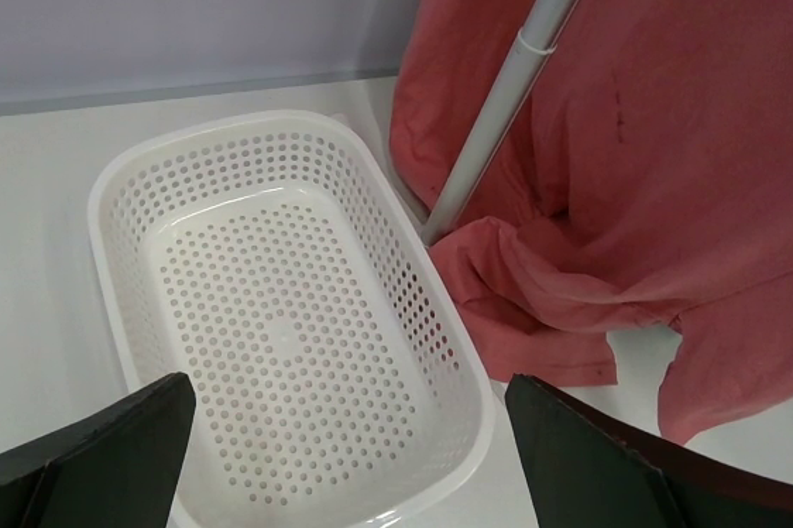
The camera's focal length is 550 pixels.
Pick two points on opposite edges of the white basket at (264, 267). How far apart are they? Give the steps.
Physical size ≈ 24.1 cm
Opposite edges: (128, 384), (436, 276)
Apparent size = √((436 - 128)² + (384 - 276)²) = 326 px
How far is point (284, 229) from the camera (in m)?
0.538
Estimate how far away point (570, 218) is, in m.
0.485
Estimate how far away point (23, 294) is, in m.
0.478
